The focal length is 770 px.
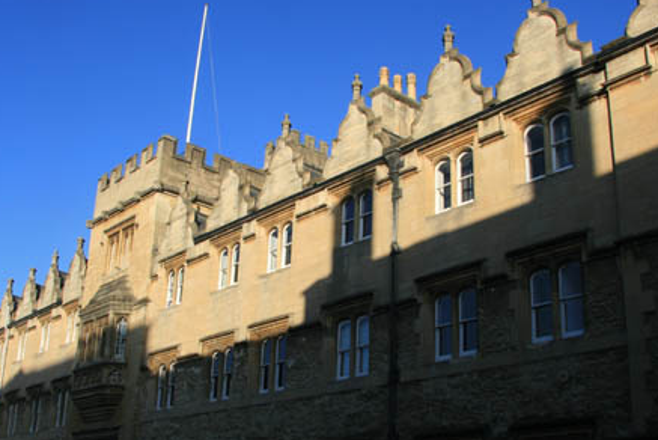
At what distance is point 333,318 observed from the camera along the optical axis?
21522 millimetres

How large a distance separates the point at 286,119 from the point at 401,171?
6.77 m

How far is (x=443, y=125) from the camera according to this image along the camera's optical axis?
20240 millimetres

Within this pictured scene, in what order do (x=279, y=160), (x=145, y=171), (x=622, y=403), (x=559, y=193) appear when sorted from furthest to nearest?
(x=145, y=171) → (x=279, y=160) → (x=559, y=193) → (x=622, y=403)

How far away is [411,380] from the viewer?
18.3 m

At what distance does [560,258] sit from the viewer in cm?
1634

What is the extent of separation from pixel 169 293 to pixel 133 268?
2861 mm

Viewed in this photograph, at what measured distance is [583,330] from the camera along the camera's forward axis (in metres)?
15.5

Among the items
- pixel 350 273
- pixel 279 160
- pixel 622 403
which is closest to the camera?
pixel 622 403

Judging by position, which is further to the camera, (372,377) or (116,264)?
(116,264)

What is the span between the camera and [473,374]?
1699cm

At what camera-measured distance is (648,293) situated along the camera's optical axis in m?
14.5

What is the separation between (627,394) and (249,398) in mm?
12436

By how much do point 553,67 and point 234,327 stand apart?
42.8ft

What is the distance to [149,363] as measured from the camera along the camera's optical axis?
29.0m

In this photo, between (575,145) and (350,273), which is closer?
(575,145)

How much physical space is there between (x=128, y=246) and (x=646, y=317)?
2416 cm

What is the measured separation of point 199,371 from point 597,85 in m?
16.0

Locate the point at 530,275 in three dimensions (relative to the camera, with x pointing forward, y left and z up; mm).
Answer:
(16941, -4435, -1213)

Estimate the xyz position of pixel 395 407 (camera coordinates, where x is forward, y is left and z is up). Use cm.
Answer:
(1843, -160, -454)

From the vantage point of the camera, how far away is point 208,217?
29.4 meters

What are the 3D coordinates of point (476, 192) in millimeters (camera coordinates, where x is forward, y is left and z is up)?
(18703, -3556, 663)

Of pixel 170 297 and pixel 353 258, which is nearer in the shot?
pixel 353 258
